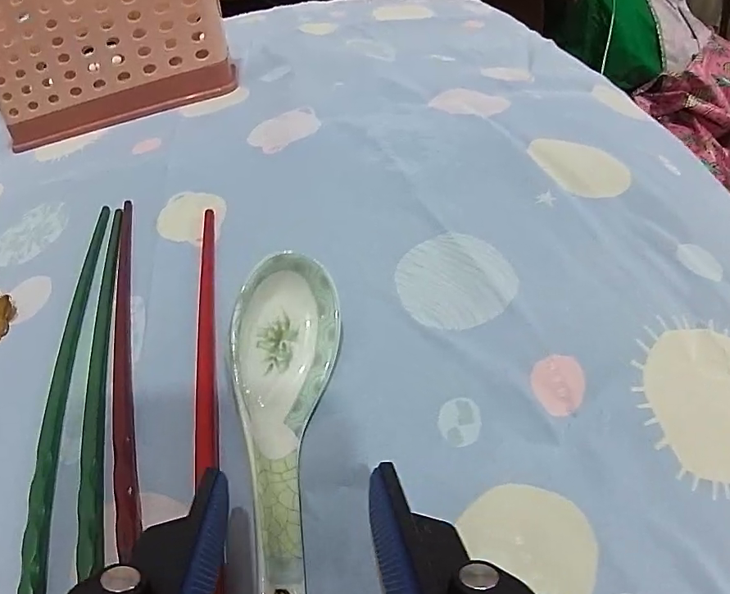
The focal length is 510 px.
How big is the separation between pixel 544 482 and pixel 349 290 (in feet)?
0.313

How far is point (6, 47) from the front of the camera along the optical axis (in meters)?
0.261

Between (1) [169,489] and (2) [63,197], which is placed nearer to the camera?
(1) [169,489]

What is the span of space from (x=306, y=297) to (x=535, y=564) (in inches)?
4.50

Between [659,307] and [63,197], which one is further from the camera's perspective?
[63,197]

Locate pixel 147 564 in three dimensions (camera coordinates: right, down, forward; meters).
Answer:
(-0.038, 0.047, 0.074)

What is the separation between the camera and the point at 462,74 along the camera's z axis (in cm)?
32.4

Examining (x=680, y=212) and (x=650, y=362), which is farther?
(x=680, y=212)

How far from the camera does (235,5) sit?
61.1cm

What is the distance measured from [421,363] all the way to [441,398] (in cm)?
1.4

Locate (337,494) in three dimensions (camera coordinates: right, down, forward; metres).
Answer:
(-0.007, 0.054, 0.133)

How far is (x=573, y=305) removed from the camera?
176mm

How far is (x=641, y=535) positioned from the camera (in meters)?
0.118

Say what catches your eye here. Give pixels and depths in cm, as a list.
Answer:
- ceramic spoon [290,396]: 15.5 cm
- bench [585,216]: 21.1 cm
- pink utensil holder [93,43]: 28.1 cm
- red chopstick [208,331]: 17.5 cm

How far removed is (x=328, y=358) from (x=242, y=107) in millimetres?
208

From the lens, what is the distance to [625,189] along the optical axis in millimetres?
226

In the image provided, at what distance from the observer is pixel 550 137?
25.9 cm

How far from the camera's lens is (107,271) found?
20.0 centimetres
